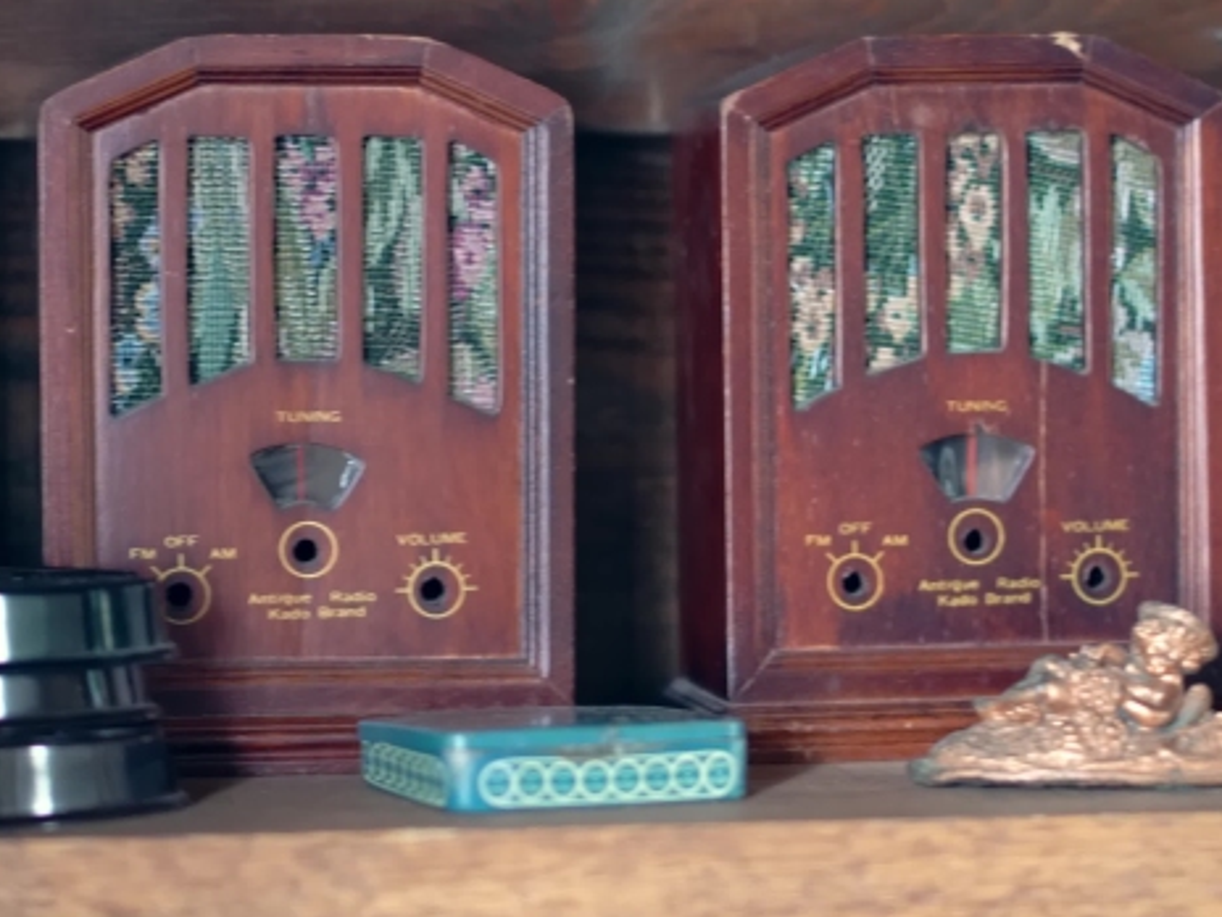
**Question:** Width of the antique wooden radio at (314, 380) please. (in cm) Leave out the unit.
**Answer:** 16.2

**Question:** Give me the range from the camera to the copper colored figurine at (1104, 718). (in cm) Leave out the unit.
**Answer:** 123.8

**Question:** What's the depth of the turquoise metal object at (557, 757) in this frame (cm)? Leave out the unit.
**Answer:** 119.0

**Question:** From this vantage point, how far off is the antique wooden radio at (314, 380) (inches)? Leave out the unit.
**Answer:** 51.0

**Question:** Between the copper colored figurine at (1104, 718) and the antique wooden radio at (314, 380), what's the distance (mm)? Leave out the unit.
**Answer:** 261

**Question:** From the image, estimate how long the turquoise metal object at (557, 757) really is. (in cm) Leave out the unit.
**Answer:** 10.9

